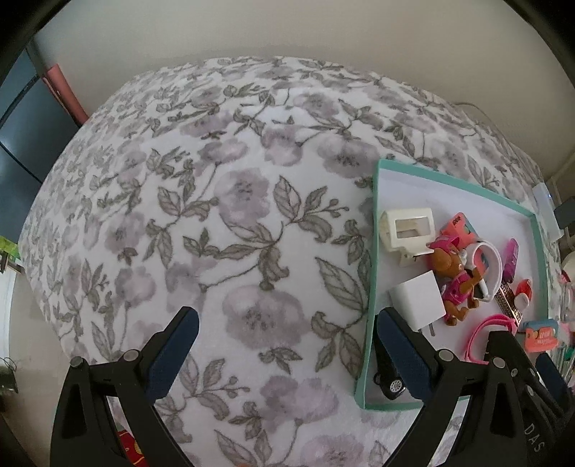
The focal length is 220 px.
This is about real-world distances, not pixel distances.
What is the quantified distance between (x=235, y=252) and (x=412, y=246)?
6.42 inches

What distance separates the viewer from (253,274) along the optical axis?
0.199 meters

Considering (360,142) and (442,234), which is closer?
(442,234)

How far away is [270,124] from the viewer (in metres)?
0.263

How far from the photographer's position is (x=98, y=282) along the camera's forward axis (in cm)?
20.4

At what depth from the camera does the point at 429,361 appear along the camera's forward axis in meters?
0.061

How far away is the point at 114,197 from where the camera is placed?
9.78 inches

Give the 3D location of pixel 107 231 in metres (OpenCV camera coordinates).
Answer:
(-0.244, -0.021, 0.229)

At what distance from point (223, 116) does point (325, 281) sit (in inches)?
10.24

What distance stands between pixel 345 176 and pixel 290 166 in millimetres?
63

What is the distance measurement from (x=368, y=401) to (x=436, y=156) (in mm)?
305

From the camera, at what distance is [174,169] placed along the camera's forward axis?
0.828ft

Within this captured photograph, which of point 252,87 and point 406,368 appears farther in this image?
point 252,87

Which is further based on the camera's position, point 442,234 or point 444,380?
point 442,234

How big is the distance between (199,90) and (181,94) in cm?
4.3

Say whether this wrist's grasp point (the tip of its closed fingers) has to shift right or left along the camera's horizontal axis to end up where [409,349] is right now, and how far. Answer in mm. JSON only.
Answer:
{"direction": "right", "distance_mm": 50}

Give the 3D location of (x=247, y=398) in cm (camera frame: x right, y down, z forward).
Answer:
(-3.4, 13.4, 15.9)

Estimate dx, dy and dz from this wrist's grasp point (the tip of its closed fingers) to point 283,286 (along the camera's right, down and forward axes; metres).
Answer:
(-0.003, 0.000, 0.063)

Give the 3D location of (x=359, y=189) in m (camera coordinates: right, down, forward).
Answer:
(0.078, -0.062, 0.223)

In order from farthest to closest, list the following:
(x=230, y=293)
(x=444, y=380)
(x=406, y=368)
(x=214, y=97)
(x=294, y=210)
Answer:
(x=214, y=97), (x=294, y=210), (x=230, y=293), (x=406, y=368), (x=444, y=380)

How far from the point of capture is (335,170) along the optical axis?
233 mm

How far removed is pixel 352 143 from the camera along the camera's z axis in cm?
22.9

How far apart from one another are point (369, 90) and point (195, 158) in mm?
306

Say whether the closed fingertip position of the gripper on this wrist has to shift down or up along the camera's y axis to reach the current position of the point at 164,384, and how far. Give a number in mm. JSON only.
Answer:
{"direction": "down", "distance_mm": 20}

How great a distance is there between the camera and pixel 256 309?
0.188 m

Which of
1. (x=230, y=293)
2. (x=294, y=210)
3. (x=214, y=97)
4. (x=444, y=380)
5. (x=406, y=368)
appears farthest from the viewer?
(x=214, y=97)

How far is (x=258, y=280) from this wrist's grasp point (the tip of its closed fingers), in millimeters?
71
